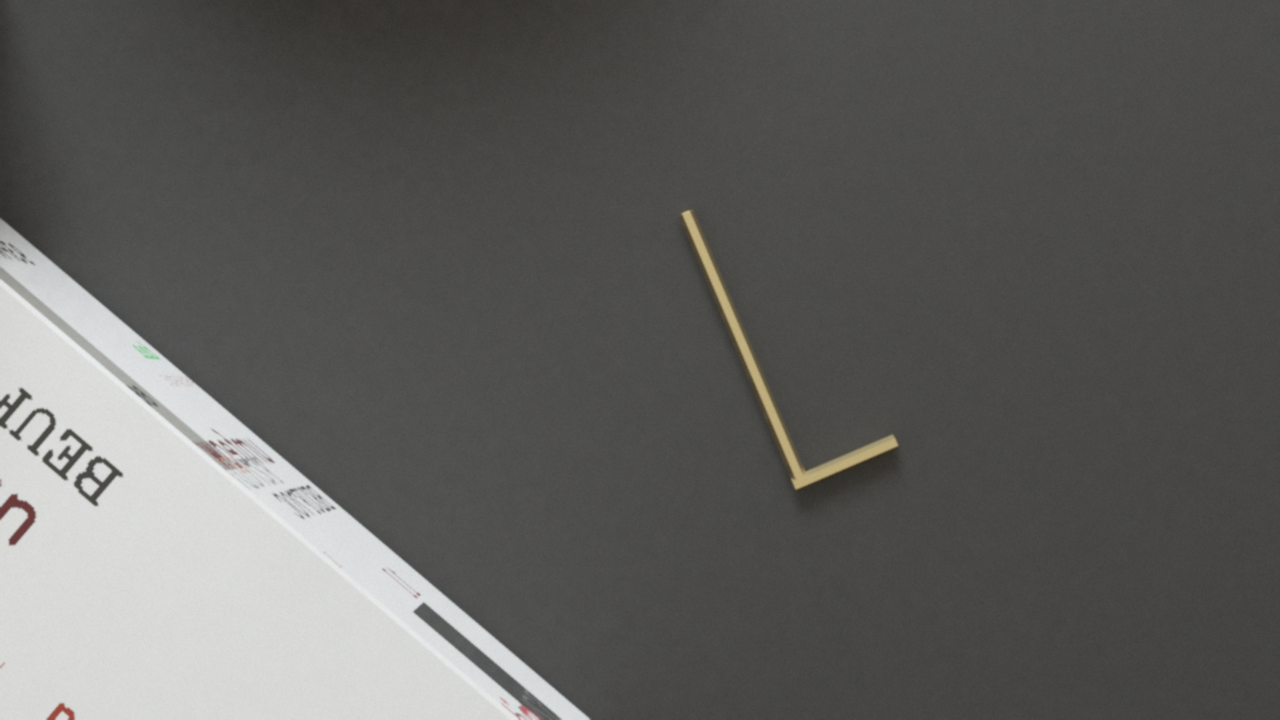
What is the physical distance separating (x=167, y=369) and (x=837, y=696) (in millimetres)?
165

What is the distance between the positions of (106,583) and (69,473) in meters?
0.022

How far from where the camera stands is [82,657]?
1.397 ft

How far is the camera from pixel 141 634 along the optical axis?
42.6cm

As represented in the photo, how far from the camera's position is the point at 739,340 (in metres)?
0.500

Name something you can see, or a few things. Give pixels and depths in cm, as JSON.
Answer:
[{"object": "hex key", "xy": [761, 383], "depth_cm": 49.9}]

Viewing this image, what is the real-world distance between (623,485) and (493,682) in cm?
7.3

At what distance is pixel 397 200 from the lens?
1.652 feet

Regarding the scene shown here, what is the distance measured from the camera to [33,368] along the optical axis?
427mm

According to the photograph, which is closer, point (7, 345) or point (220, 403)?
point (7, 345)

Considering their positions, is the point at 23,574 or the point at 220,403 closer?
the point at 23,574

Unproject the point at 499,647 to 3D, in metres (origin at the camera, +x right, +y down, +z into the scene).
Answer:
(-0.031, 0.063, 0.494)

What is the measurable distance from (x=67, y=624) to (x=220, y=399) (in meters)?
0.088

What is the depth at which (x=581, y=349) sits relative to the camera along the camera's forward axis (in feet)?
1.650

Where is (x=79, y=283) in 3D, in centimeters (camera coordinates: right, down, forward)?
(-12.6, -1.7, 50.3)

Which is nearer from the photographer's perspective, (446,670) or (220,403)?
(446,670)

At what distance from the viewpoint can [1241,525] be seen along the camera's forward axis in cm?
50.2

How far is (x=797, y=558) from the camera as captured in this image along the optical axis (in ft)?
1.646
